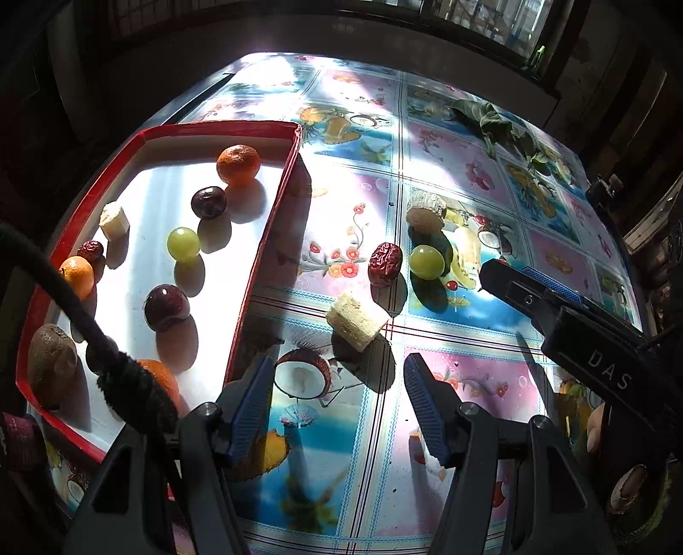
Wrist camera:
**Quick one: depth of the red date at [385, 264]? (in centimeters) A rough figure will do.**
The red date at [385, 264] sits about 16 cm away.

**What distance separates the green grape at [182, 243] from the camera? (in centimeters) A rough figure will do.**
I'd say 15 cm.

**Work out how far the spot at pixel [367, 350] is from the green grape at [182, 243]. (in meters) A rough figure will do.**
They're about 0.14 m apart.

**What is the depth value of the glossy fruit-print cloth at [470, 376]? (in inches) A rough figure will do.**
I'd estimate 6 in.

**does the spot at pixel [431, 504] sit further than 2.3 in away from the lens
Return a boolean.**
True

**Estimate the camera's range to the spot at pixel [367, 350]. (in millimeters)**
It's about 155 mm away.

